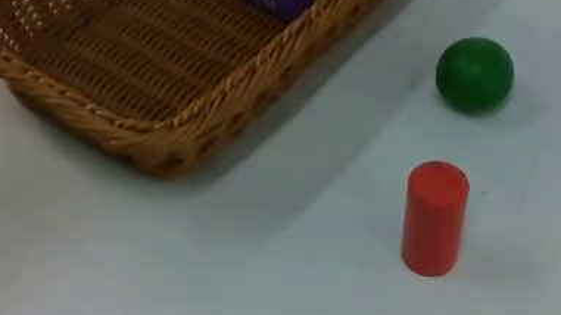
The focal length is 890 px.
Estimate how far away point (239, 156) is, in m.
0.523
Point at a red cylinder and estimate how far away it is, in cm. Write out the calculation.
Pixel: (435, 218)
Edges: (405, 215), (463, 223)
Span in the image = sqrt((463 - 405)^2 + (223 - 215)^2) = 59 px
True span ≈ 2.8 cm
Depth = focal length * true span / span in the image = 890 * 2.8 / 59 = 42.2 cm
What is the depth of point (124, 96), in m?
0.552
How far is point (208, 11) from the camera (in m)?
0.602
